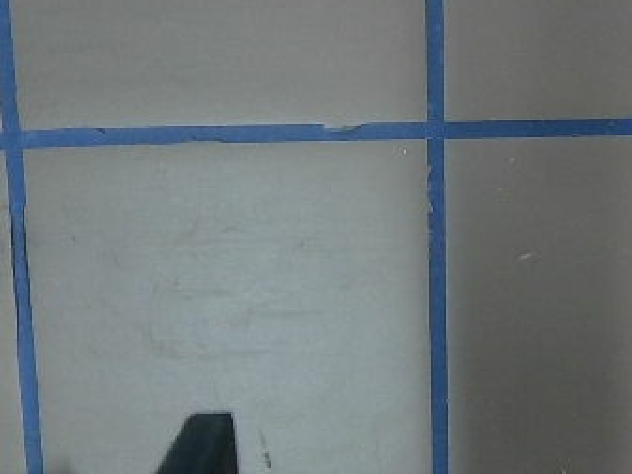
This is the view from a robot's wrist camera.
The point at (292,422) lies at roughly 52.7 centimeters from the camera.
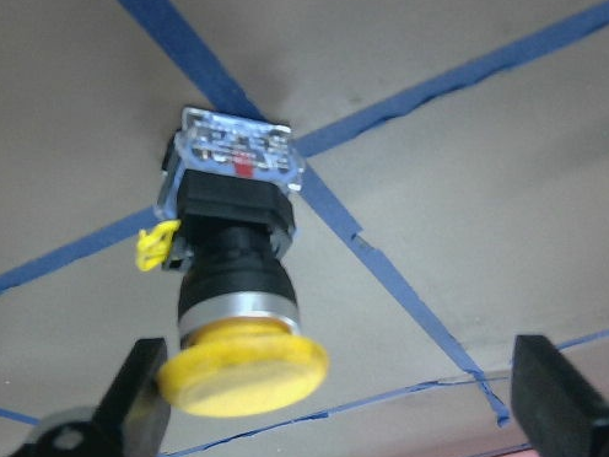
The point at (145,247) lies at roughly 16.1 centimeters from the camera.
